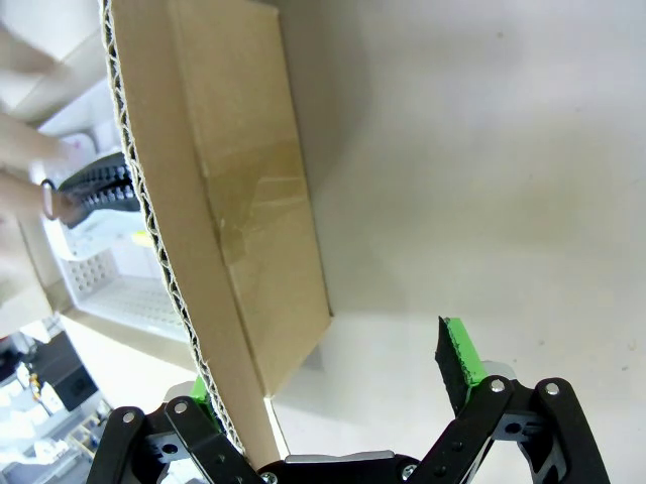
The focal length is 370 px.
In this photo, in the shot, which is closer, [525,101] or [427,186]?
[525,101]

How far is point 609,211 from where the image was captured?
0.560 feet

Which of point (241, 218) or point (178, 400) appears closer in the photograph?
point (178, 400)

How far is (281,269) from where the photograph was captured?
220 millimetres

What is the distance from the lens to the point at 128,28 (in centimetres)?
10.0

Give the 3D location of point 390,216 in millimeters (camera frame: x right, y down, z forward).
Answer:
(44, -22, 241)

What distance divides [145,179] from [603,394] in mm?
325

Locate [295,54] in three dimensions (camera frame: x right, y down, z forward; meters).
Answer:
(-0.019, -0.131, 0.224)

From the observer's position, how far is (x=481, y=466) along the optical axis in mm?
292

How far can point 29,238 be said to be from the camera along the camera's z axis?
33.9cm

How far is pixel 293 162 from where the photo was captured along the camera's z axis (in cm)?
23.8

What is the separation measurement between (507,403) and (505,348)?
17.4 cm

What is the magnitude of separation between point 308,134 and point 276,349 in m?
0.14

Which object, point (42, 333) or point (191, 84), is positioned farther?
point (42, 333)

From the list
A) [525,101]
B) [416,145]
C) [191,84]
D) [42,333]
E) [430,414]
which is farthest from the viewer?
[42,333]

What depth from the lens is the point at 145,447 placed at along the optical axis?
0.09 metres

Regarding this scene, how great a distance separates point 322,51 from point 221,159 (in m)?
0.11

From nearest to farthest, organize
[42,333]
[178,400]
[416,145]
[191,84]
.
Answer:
[178,400] < [191,84] < [416,145] < [42,333]

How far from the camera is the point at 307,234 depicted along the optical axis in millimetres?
258

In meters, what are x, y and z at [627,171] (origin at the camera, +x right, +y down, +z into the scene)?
(0.175, -0.045, 0.157)

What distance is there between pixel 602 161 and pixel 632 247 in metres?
0.06

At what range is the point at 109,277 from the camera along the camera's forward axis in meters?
0.43

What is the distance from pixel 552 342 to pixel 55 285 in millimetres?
520
